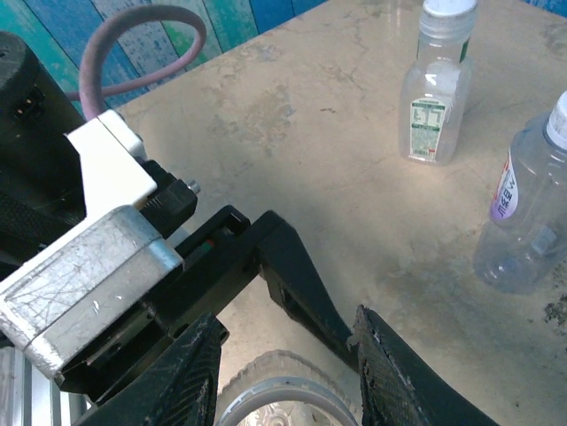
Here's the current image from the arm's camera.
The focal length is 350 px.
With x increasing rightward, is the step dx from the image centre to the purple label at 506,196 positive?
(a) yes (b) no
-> (a)
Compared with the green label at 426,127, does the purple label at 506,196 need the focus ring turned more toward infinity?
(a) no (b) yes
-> (a)
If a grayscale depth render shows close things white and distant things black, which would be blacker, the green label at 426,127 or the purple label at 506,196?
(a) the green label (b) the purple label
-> (a)
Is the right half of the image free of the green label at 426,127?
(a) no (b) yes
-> (a)
